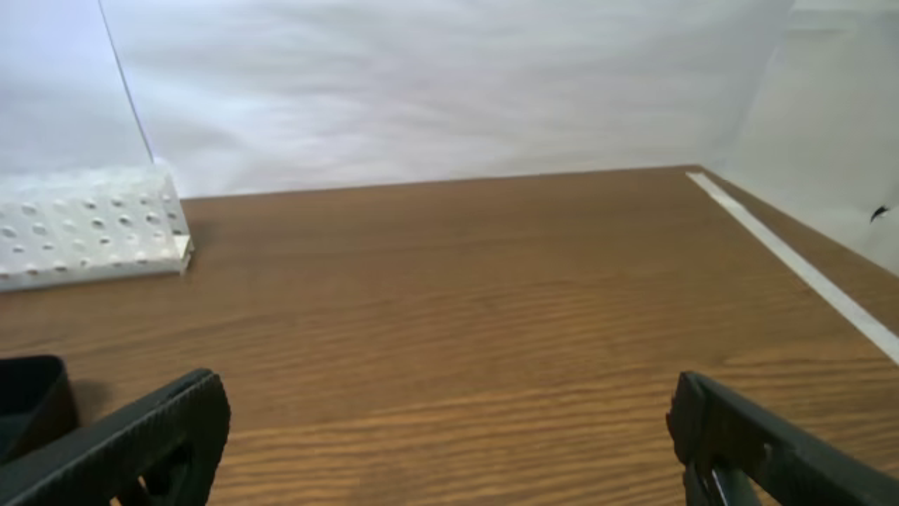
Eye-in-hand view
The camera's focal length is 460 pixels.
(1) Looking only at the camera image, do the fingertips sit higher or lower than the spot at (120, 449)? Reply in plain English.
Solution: The fingertips are higher in the camera image.
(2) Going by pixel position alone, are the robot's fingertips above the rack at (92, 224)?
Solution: No.
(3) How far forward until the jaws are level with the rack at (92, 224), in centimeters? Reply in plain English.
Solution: Only counting the approach direction, the rack at (92, 224) is forward of the fingertip plane by 25.4 cm.
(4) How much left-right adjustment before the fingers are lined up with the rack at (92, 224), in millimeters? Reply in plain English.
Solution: Laterally, the rack at (92, 224) lies away from the gripper tips by 324 mm left.
